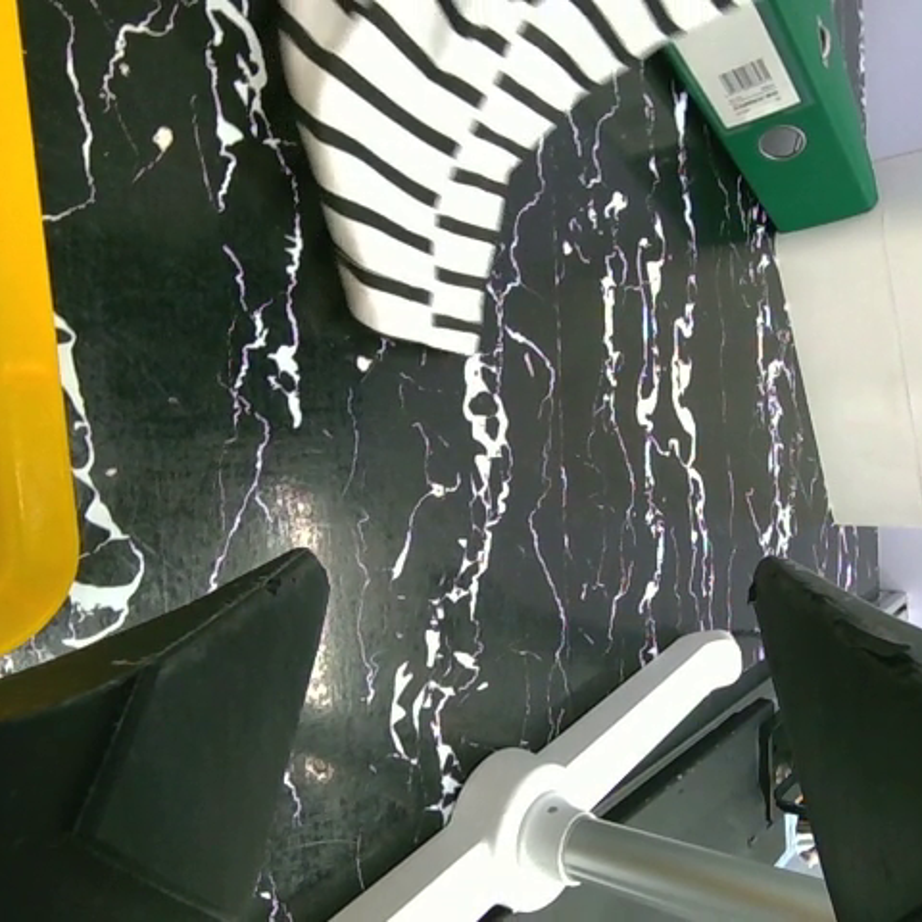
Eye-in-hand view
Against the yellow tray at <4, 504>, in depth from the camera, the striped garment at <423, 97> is farther.
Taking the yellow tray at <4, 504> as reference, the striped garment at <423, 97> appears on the right side in the photo.
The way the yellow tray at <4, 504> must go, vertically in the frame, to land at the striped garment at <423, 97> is up.
